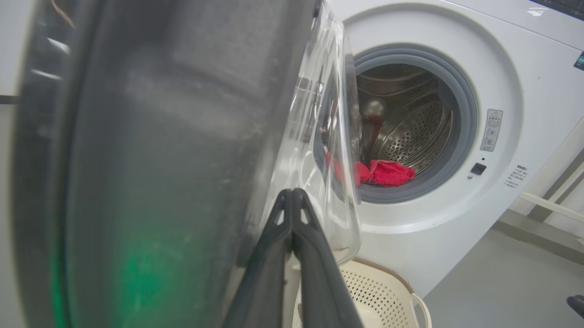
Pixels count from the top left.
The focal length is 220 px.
**Question:** Measure the straight-line distance from the spot at pixel (520,94) to the spot at pixel (357,288).
(A) 0.848 m (B) 0.555 m (C) 0.364 m (D) 1.294 m
**Answer:** B

**Question:** Range to the spot at pixel (520,94)?
(A) 0.731 m (B) 0.371 m (C) 1.443 m
**Answer:** B

**Question:** Say whether the spot at pixel (451,248) sits closer to the lens than the spot at pixel (393,308) does.
(A) No (B) Yes
**Answer:** B

**Question:** Tell me the distance between the camera and the spot at pixel (357,288).
(A) 0.603 m (B) 0.847 m (C) 0.429 m
**Answer:** A

**Question:** What distance separates the spot at pixel (412,299) from the camera?
(A) 0.557 m (B) 0.194 m (C) 0.115 m (D) 0.329 m
**Answer:** A

**Question:** How much farther from the camera is the spot at pixel (383,183) than the spot at pixel (509,84)?
(A) 0.051 m (B) 0.205 m (C) 0.026 m (D) 0.102 m
**Answer:** B

**Question:** I need the actual distance from the spot at pixel (451,248) to the spot at pixel (412,299), not the on-screen one.
(A) 0.360 m (B) 0.171 m (C) 1.604 m (D) 0.760 m
**Answer:** B

